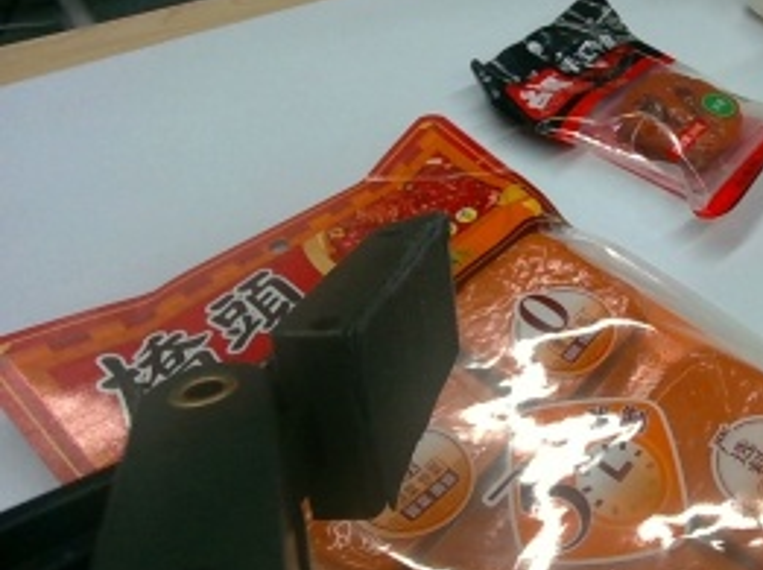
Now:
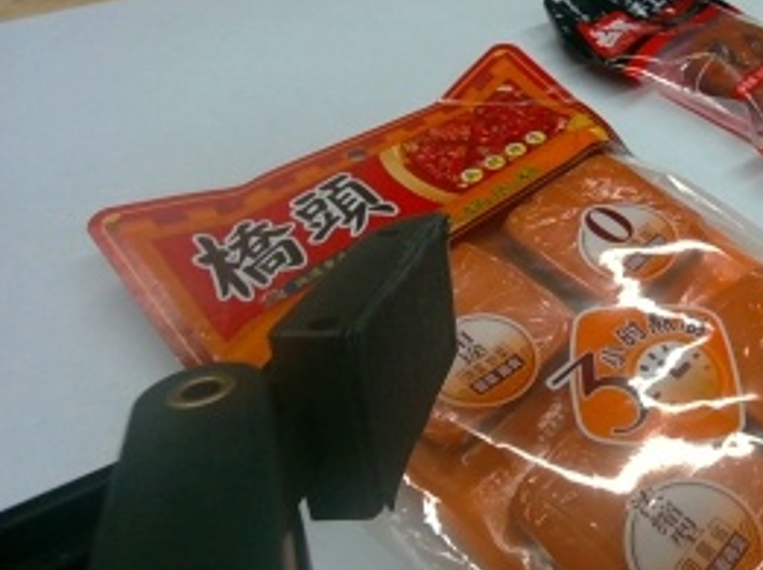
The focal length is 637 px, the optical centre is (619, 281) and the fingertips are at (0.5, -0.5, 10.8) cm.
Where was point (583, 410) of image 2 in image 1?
[521, 527]
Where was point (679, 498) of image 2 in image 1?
out of view
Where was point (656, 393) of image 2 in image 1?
[597, 500]
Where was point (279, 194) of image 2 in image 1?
[193, 299]
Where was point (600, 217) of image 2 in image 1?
[535, 306]
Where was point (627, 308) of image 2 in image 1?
[564, 405]
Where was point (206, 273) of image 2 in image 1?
[112, 398]
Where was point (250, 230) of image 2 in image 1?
[162, 343]
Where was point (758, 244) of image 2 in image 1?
[700, 316]
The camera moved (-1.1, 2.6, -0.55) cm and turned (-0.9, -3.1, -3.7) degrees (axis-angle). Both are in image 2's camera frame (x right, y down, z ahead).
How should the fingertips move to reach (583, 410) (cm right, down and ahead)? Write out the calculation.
Same point in image 1: (521, 527)
Lens distortion: small
Without the rotation = (521, 527) rotated by (0.9, 3.1, 3.7) degrees = (541, 508)
Shift in y = 508 - 410 = 98 px
Pixels from centre = 508 - 281 = 227 px
Depth = (focal length × move down - pixels from centre × move ahead) / shift = (637 × 2.6 - 227 × (-0.55)) / 98 = (1656.2 - (-124.85)) / 98 = 1781.05 / 98 = 18.2 cm
Right of the camera = (x - centre x) × depth / focal length = (583 - 619) × 18.2 / 637 = -1.0 cm
Down from the camera = (y - centre y) × depth / focal length = (410 - 281) × 18.2 / 637 = 3.7 cm
From the fingertips = (right, down, depth) - fingertips = (-1.0, 3.7, 18.2) - (0.5, -0.5, 10.8) = (-1.5, 4.2, 7.4) cm
If I closed now, would that point be between the fingertips? no
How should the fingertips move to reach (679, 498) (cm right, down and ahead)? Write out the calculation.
Same point in image 1: out of view, so can't triangulate
Depth ≈ 16.3 cm
Right of the camera = (x - centre x) × depth / focal length = (679 - 619) × 16.3 / 637 = 1.5 cm
Down from the camera = (y - centre y) × depth / focal length = (498 - 281) × 16.3 / 637 = 5.6 cm
From the fingertips = (right, down, depth) - fingertips = (1.5, 5.6, 16.3) - (0.5, -0.5, 10.8) = (1.0, 6.1, 5.5) cm
If I closed now, would that point be between the fingertips? no
